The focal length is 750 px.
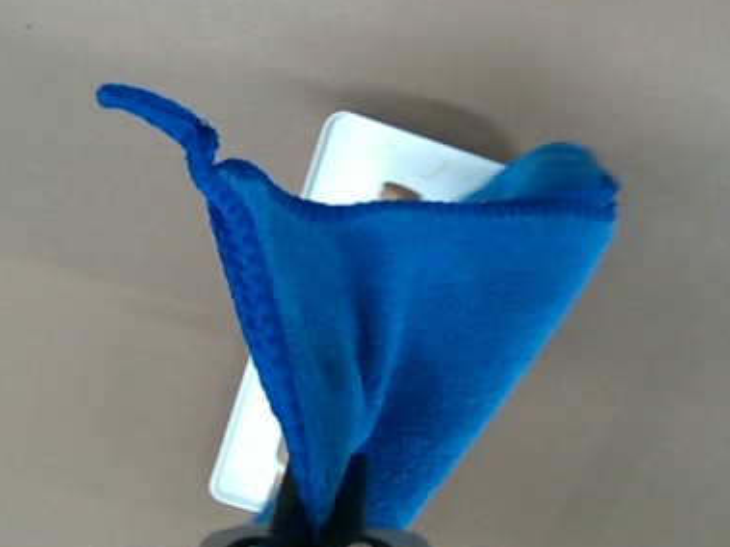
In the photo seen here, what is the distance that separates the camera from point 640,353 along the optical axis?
0.423 meters

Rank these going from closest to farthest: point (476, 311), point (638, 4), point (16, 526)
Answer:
point (476, 311), point (638, 4), point (16, 526)

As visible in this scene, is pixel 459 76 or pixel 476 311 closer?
pixel 476 311

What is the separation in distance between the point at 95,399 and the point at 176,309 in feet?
0.253

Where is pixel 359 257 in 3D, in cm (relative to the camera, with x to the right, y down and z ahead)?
(-0.1, -0.4, 18.6)

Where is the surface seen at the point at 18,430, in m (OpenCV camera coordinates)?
(-0.206, 0.093, 0.446)

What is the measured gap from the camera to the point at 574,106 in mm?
380

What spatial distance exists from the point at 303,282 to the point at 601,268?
28.5 centimetres

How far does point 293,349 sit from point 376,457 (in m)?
0.051

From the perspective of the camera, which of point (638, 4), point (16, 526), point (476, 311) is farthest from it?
point (16, 526)

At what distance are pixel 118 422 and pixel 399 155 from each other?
22.9cm

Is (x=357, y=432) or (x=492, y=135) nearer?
(x=357, y=432)

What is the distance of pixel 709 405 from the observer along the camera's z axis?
433 millimetres

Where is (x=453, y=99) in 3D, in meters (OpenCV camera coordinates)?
(0.045, -0.089, 0.380)

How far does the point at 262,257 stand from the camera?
0.462 feet

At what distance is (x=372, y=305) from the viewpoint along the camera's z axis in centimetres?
18.7

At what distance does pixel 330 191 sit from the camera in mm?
389

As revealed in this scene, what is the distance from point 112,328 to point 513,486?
0.253 m

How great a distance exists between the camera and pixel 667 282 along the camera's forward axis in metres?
0.409

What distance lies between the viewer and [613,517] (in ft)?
1.503

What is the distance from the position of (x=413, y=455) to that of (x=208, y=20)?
10.45 inches

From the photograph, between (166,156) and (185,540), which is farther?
(185,540)

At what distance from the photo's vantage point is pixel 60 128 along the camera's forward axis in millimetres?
388
